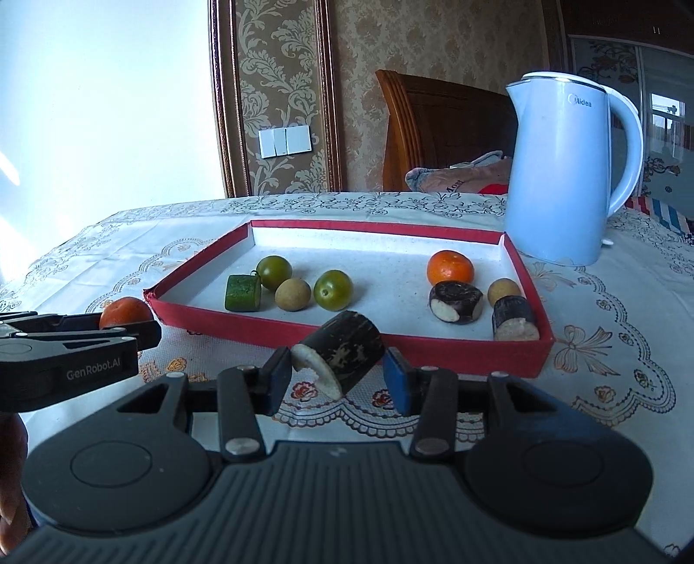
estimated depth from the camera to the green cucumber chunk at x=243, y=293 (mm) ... 265
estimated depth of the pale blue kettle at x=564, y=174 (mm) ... 293
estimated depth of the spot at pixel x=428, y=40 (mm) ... 1168
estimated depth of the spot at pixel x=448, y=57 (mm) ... 1263
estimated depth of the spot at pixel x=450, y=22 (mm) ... 1189
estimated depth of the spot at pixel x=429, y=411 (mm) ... 70
